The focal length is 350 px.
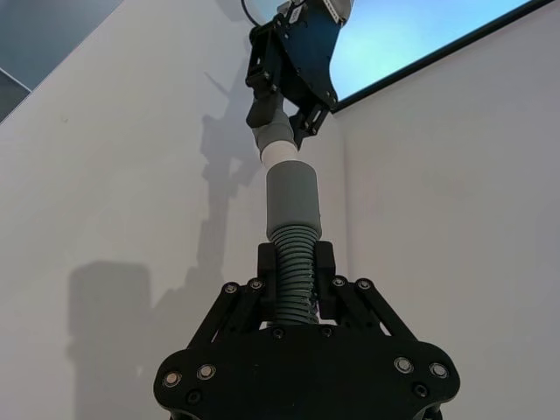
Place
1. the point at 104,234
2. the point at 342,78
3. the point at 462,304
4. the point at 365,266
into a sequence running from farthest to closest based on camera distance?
the point at 342,78, the point at 365,266, the point at 462,304, the point at 104,234

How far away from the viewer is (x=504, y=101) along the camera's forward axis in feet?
2.11

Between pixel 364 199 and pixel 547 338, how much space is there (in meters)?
0.41

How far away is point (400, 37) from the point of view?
0.82m

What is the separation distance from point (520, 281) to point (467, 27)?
59.8 cm

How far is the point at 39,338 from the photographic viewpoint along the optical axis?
8.52 inches

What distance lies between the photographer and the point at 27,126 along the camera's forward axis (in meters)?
0.24

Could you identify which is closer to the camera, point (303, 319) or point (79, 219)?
point (303, 319)

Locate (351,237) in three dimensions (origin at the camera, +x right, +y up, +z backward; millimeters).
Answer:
(146, -59, -722)

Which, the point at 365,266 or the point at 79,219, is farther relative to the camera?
the point at 365,266

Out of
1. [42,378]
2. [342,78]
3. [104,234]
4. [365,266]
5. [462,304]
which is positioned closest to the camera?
[42,378]

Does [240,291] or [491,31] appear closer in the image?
[240,291]

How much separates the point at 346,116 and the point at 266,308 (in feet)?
2.83

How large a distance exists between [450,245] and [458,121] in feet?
0.90

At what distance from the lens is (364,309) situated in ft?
0.45

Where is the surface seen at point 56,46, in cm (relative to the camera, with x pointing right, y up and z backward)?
(-56.5, 40.8, -85.2)

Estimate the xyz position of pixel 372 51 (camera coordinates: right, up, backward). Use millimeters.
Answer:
(229, 401, -865)

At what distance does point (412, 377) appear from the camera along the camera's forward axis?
99 millimetres

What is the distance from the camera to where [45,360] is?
21.5 cm

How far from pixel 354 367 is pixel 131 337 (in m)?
0.22

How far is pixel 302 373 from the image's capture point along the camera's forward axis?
10.3cm

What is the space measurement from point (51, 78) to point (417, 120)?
2.296 feet

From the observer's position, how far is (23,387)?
0.20 meters
